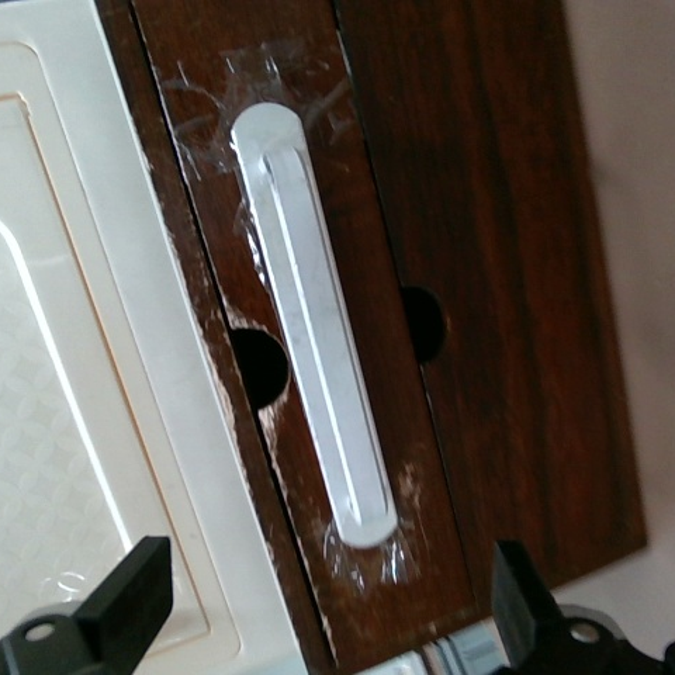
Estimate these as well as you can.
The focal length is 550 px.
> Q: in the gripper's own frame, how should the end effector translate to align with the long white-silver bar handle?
1.0 cm left; 4.8 cm up.
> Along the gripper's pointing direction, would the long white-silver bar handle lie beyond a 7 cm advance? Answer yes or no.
Yes.
